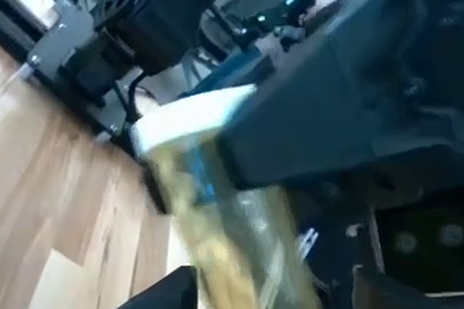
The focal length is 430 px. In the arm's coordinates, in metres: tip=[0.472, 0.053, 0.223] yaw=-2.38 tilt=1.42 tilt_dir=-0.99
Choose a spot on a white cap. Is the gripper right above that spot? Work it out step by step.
White cap: at (199, 113)
Spot straight below the gripper: (284, 288)
Error right in the picture: about -0.045 m
Error up in the picture: about 0.017 m
Picture right, in the arm's axes = (cos(yaw), sin(yaw)) = (cos(-2.38), sin(-2.38)) = (-0.724, -0.690)
Picture up, in the arm's axes = (-sin(yaw), cos(yaw)) = (0.690, -0.724)
Move = error right * picture right + error up * picture up = -0.045 * (-0.724, -0.690) + 0.017 * (0.690, -0.724) = (0.044, 0.019) m
Goal = tip + move = (0.472, 0.053) + (0.044, 0.019) = (0.516, 0.072) m
Length of the move = sqrt(0.044^2 + 0.019^2) = 0.048 m
Lined up (within 0.02 m)? 0.048 >= 0.02, so no
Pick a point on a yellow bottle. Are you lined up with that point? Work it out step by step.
Yellow bottle: at (235, 224)
Spot straight below the gripper: (284, 288)
Error right in the picture: about -0.021 m
Error up in the picture: about 0.006 m
Picture right, in the arm's axes = (cos(yaw), sin(yaw)) = (cos(-2.38), sin(-2.38)) = (-0.724, -0.690)
Picture up, in the arm's axes = (-sin(yaw), cos(yaw)) = (0.690, -0.724)
Move = error right * picture right + error up * picture up = -0.021 * (-0.724, -0.690) + 0.006 * (0.690, -0.724) = (0.019, 0.010) m
Goal = tip + move = (0.472, 0.053) + (0.019, 0.010) = (0.491, 0.063) m
Length of the move = sqrt(0.019^2 + 0.010^2) = 0.021 m
Lined up (within 0.02 m)? 0.021 >= 0.02, so no
